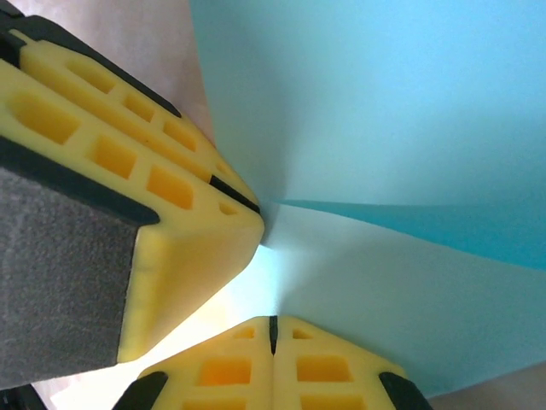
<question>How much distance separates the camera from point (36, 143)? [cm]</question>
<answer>Roughly 4.8 centimetres.</answer>
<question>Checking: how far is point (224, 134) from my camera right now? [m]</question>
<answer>Roughly 0.094 metres.</answer>
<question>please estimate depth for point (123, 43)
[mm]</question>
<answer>Roughly 116 millimetres.</answer>
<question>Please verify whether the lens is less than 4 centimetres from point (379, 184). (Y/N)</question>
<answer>N.</answer>
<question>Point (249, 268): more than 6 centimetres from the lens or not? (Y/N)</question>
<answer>Y.</answer>
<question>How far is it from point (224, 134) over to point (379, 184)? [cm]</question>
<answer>Roughly 4.6 centimetres.</answer>
